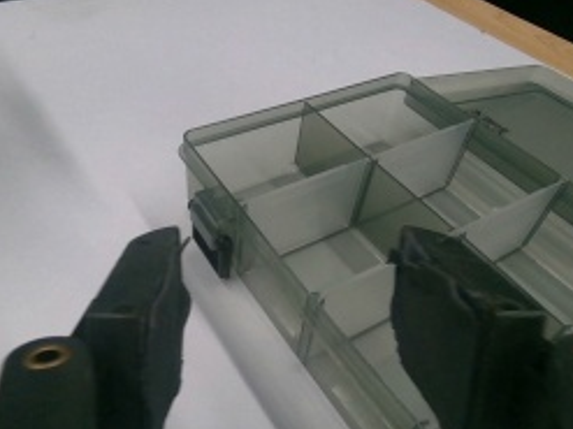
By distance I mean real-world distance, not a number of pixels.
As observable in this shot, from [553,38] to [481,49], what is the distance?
0.398ft

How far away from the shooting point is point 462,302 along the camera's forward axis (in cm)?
7.7

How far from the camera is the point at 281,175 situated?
0.864ft

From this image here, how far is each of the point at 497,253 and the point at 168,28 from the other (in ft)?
0.910

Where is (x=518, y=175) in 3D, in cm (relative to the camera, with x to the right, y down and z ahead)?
(10.3, -1.7, 23.6)

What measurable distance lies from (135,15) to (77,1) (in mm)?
51

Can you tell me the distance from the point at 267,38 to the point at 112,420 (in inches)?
13.75

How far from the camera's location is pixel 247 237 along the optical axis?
18.3cm

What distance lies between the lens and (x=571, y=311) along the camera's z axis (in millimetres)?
221

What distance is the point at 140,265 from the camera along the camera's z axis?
8.1 cm

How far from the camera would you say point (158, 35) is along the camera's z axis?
0.363m

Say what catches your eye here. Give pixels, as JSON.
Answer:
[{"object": "clear grey box", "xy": [254, 147]}]

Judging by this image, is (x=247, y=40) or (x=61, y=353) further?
(x=247, y=40)

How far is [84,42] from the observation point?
0.345m

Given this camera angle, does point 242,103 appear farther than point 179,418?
Yes

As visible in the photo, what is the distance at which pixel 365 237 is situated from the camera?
0.777ft

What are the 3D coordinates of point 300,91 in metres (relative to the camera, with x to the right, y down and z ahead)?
(0.008, -0.079, 0.329)

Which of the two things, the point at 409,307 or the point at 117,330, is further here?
the point at 409,307
